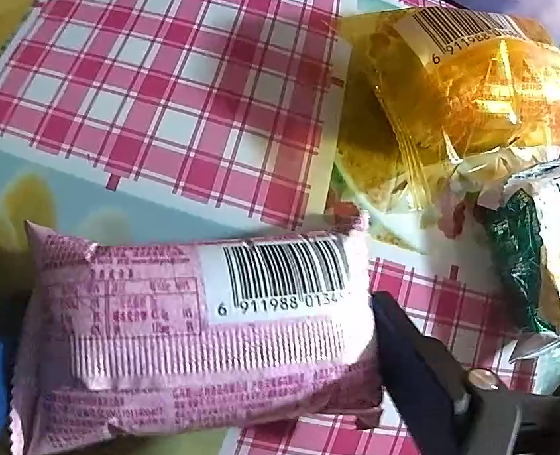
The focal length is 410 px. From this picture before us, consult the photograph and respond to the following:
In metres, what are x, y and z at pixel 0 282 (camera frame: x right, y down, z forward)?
(-0.086, 0.020, 0.106)

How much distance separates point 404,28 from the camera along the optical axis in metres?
0.122

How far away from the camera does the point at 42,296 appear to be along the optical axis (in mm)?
84

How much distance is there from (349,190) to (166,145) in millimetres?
64

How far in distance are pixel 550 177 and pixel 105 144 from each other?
0.165 metres

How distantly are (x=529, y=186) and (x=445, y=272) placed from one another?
0.149ft

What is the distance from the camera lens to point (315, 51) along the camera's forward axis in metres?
0.150

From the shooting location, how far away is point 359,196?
0.140 meters

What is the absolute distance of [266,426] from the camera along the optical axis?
0.382ft

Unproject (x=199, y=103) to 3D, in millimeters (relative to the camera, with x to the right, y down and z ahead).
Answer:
(-27, -43, 134)

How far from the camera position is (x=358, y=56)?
155 mm

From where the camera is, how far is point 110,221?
0.389ft

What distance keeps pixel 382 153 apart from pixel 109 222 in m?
0.098

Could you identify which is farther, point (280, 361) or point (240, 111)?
point (240, 111)

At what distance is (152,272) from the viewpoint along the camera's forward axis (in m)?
0.088

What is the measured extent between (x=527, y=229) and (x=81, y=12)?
0.623 feet

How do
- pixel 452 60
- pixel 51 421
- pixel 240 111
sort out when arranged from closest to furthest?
1. pixel 51 421
2. pixel 452 60
3. pixel 240 111

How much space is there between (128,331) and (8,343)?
0.107 ft

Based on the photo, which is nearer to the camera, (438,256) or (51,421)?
(51,421)

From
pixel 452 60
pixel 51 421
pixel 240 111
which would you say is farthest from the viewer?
pixel 240 111

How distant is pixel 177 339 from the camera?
0.271 ft

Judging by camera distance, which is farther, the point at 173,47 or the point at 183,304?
the point at 173,47

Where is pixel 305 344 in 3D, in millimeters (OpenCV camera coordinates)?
(6, 26, 89)
